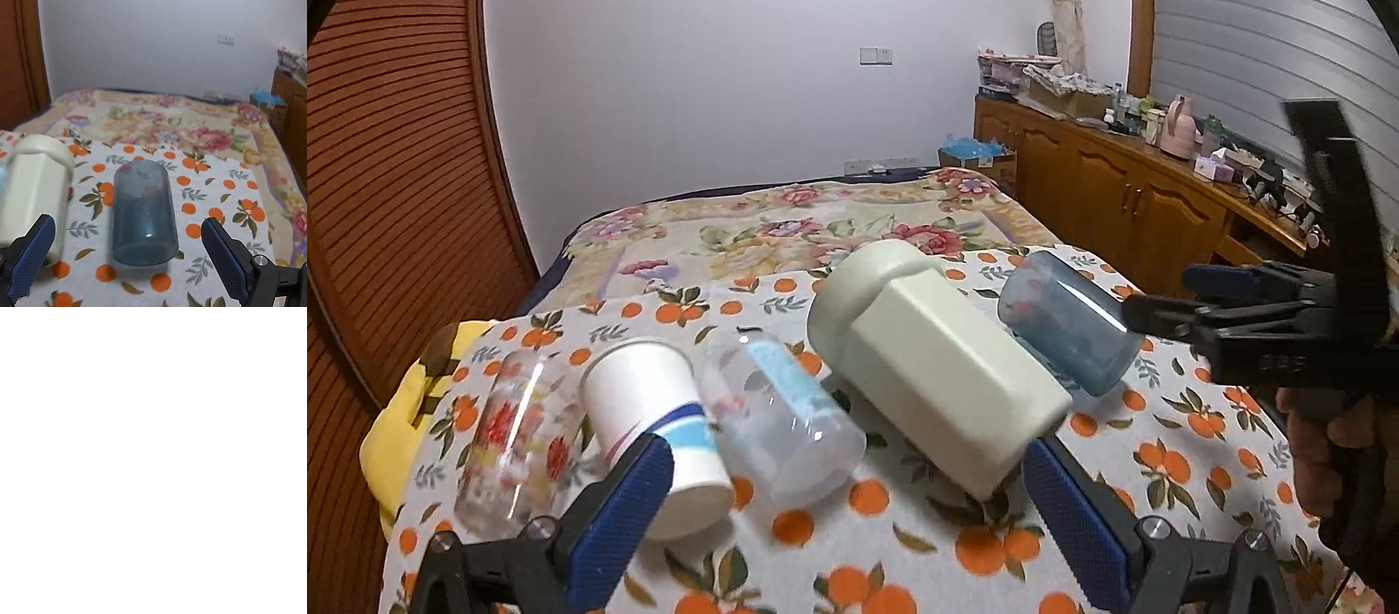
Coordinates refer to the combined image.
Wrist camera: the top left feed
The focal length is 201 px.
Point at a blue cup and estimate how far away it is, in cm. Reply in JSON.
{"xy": [143, 213], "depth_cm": 17.4}
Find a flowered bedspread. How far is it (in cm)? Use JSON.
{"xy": [166, 121], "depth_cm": 100.2}
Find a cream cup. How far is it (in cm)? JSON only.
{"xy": [35, 193], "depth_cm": 17.6}
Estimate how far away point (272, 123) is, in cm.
135.8
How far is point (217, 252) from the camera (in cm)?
8.7
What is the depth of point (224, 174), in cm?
29.6
